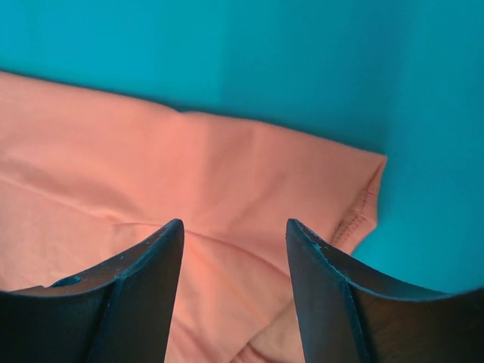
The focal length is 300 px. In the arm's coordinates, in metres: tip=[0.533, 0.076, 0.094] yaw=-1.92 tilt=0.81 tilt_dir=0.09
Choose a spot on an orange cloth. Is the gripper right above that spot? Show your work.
Orange cloth: at (114, 167)
Spot straight below the gripper: (270, 201)
Gap right in the image ≈ -0.140 m
Gap up in the image ≈ 0.016 m
Image right, in the arm's axes = (cos(yaw), sin(yaw)) = (cos(-1.92), sin(-1.92)) = (-0.342, -0.940)
Image up, in the arm's axes = (-sin(yaw), cos(yaw)) = (0.940, -0.342)
Move = gap right · image right + gap up · image up = -0.140 · (-0.342, -0.940) + 0.016 · (0.940, -0.342) = (0.063, 0.126) m
New position = tip + move = (0.533, 0.076) + (0.063, 0.126) = (0.596, 0.202) m
Length of the move = √(0.063² + 0.126²) = 0.141 m
Lined up (within 0.02 m)? 0.141 ≥ 0.02, so no
